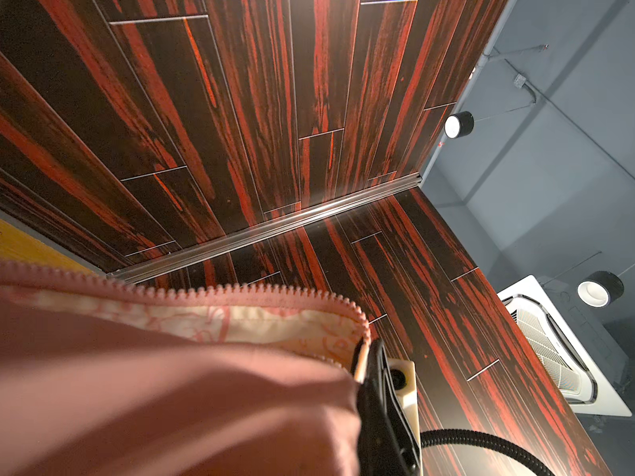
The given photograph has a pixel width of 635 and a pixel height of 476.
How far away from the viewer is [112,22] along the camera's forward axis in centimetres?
35.7

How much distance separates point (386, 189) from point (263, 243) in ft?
1.438

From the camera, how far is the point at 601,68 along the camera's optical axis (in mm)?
1663

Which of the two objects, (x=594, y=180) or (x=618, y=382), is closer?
(x=618, y=382)

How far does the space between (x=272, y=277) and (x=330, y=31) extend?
546 millimetres

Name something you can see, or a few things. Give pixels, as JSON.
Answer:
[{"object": "toothed tape", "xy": [223, 294]}]

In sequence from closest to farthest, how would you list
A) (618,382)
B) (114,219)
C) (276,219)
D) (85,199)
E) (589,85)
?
(85,199) < (114,219) < (276,219) < (618,382) < (589,85)

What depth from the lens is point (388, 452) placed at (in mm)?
64

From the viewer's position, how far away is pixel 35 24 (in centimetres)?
34.3

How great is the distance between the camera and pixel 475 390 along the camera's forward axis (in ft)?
2.037

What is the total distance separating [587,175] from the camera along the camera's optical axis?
188.4 centimetres

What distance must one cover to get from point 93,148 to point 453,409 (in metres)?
0.865

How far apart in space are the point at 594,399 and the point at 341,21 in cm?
250.1

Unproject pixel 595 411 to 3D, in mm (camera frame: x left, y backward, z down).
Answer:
(-1867, -1540, 1098)

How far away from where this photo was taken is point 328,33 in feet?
1.447

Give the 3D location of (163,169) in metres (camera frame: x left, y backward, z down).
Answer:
(0.281, -0.544, -0.118)

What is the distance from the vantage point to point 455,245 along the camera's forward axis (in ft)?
2.647

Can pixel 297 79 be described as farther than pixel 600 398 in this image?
No
